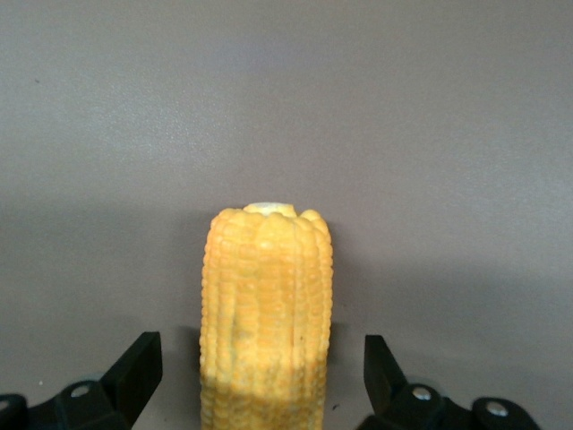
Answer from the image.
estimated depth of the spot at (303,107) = 6in
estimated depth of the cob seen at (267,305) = 5in
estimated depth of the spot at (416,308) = 6in
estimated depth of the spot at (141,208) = 6in
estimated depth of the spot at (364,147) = 6in
